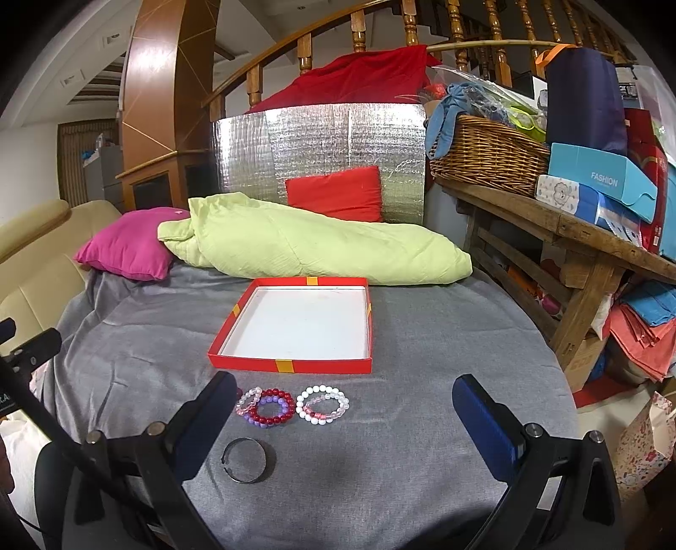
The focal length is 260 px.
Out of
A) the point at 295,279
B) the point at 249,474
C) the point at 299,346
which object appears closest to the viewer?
the point at 249,474

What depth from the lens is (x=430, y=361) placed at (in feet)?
1.304

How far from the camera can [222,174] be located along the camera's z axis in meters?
1.067

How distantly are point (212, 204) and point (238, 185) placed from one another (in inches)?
19.38

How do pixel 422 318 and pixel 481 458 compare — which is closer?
pixel 481 458

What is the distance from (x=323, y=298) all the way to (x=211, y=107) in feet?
4.031

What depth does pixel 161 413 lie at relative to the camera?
11.84 inches

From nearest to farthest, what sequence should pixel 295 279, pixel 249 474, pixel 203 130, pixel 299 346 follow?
pixel 249 474 → pixel 299 346 → pixel 295 279 → pixel 203 130

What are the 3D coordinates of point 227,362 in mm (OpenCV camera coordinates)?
(-187, 103, 381)

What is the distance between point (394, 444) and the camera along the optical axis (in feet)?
0.910

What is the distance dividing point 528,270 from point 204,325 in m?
0.949

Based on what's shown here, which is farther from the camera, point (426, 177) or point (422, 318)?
point (426, 177)

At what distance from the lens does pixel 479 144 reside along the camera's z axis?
58.8 centimetres

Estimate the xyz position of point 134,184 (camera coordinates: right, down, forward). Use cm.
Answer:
(-102.4, -55.8, 87.9)

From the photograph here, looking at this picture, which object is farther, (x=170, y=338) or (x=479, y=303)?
(x=479, y=303)

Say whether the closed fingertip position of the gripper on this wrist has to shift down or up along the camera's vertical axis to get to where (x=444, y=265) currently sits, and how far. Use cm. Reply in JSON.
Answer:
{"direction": "up", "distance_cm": 11.1}

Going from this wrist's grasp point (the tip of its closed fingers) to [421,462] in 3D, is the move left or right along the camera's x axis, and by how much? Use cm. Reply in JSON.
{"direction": "right", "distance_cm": 9.2}

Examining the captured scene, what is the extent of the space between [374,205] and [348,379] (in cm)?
83.5

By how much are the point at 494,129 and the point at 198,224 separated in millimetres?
884

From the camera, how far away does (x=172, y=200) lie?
0.934 m

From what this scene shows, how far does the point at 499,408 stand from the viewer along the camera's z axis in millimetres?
75

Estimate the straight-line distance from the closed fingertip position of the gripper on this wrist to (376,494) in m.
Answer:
0.206

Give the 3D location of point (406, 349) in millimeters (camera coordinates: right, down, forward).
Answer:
(108, 88, 428)

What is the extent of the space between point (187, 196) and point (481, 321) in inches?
48.00

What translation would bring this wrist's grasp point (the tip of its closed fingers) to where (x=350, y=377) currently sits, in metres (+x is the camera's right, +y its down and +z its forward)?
(0.010, 0.081, 0.245)

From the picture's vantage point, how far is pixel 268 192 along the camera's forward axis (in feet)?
3.671

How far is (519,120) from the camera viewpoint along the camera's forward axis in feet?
1.601
